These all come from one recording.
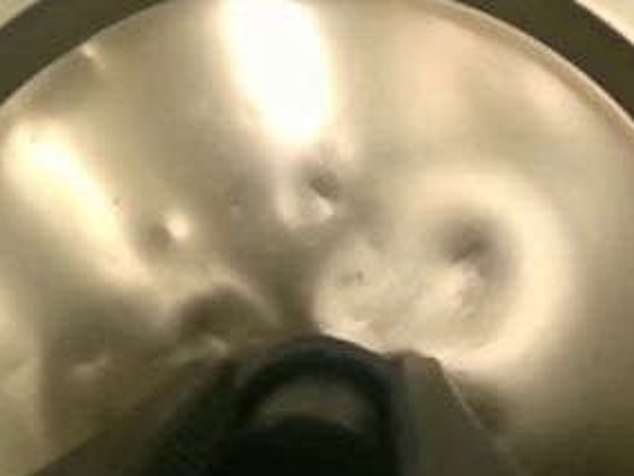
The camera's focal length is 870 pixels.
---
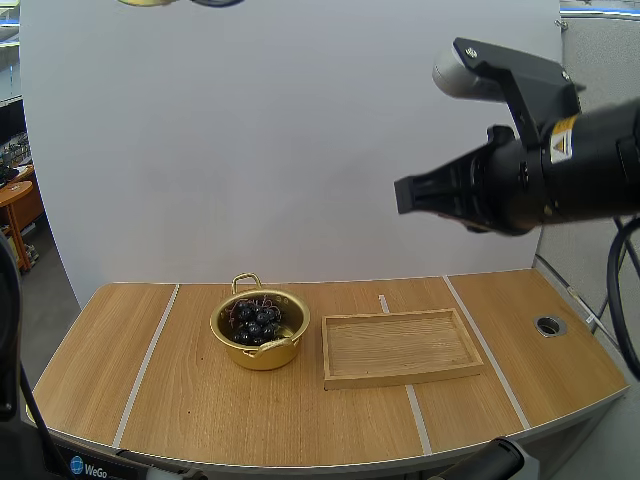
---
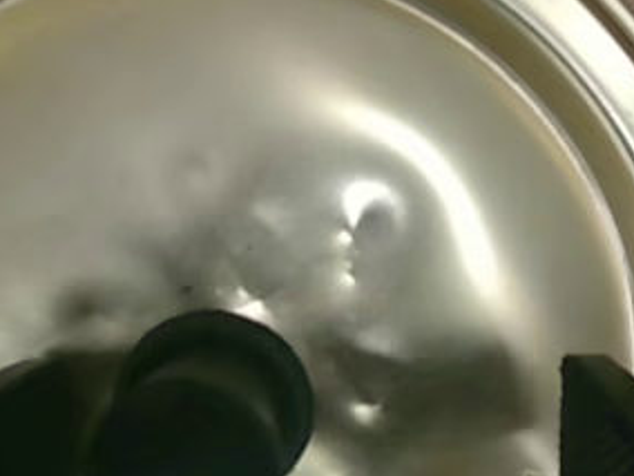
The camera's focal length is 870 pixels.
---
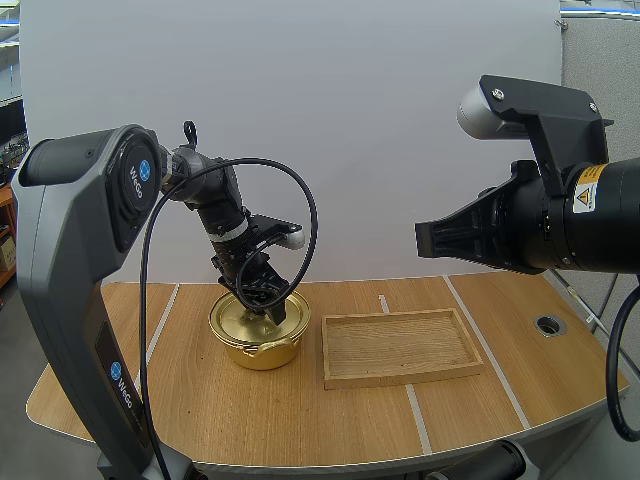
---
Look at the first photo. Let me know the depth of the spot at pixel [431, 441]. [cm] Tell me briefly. The camera is 9.4 cm from the spot at pixel [431, 441].
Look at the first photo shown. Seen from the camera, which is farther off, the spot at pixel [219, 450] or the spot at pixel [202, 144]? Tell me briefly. I think the spot at pixel [202, 144].
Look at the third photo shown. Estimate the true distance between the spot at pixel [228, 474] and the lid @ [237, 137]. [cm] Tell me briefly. Close to 5.1 cm.
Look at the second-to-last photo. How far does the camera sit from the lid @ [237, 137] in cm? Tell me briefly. It's about 13.2 cm away.
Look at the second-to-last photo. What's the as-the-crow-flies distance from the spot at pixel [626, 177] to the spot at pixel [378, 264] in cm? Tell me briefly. The distance is about 4.1 cm.
